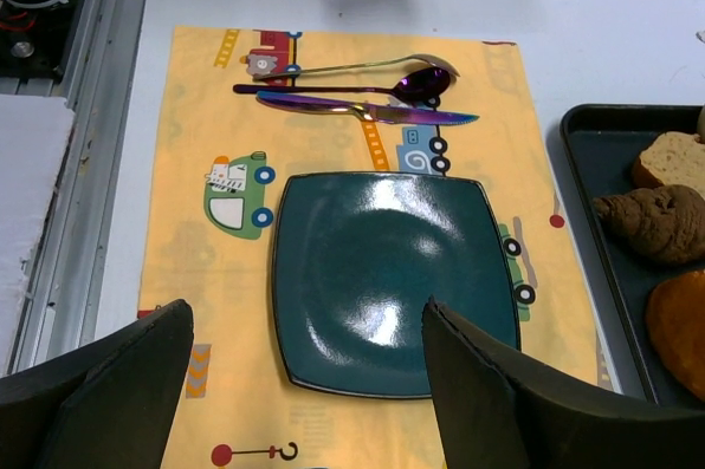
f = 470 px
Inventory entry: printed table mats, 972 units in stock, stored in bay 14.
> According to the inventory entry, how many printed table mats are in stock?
There are 972 units of printed table mats in stock.
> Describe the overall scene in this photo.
An empty plate sits on a yellow-orange mat printed with cartoon vehicles, with shiny metallic cutlery laid above it. Bread-like items rest on a tray at the right, and two black gripper fingers reach in from the bottom.
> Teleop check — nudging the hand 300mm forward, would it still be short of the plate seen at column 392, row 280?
Nope
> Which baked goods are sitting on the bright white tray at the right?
The tray is dark, not white; it holds bread-like items.
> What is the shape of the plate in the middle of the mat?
The plate is roughly square with rounded corners.
